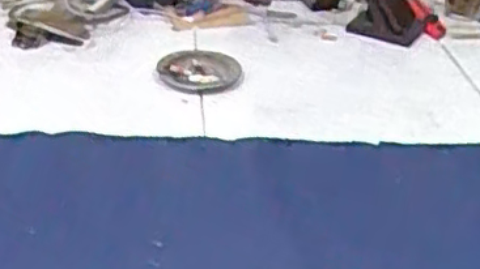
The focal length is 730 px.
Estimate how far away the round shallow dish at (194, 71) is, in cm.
105.0
